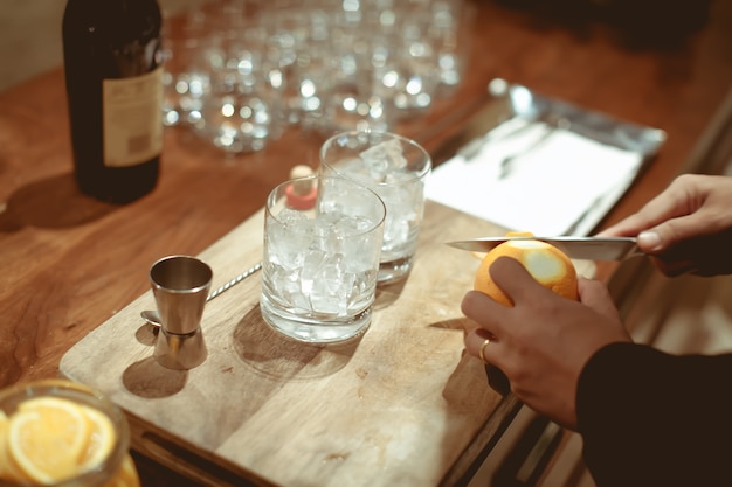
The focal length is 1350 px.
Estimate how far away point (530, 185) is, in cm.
122.3
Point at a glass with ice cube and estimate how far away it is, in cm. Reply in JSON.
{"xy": [320, 258], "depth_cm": 89.8}
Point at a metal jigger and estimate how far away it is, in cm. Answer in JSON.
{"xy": [180, 310], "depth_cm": 86.1}
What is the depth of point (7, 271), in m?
1.006
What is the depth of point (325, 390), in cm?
88.4
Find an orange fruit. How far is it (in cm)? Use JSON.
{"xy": [533, 263], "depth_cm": 93.2}
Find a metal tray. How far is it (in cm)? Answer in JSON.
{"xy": [579, 118], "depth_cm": 137.3}
